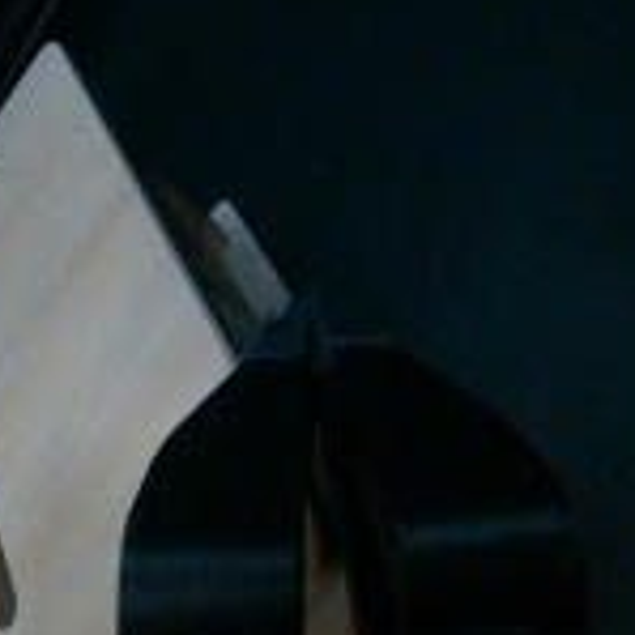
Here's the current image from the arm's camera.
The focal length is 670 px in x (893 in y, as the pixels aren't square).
Quick sanity check: the spot at 44,245 more than 20 cm out from the camera? Return a boolean.
=> False
Range to the spot at 40,155?
=> 17.5 cm.
Can you tell how far the spot at 262,351 is from the camera?
=> 11.6 cm.
How far apart are the spot at 66,620 and the spot at 44,245 in real space, point to point?
=> 6.8 cm.
Looking at this photo, is the spot at 479,57 or the spot at 202,445 farther from where the picture was taken?
=> The spot at 479,57.
